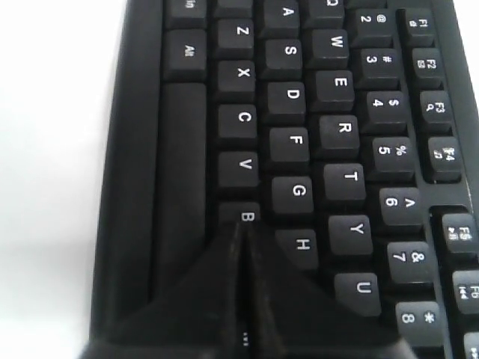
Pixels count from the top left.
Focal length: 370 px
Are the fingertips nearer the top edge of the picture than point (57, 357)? yes
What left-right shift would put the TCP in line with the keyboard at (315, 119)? 28 millimeters right
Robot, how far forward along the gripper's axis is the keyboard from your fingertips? 36 millimeters
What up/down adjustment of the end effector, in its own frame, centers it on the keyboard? 41 millimeters up
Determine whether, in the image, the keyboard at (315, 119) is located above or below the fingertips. above
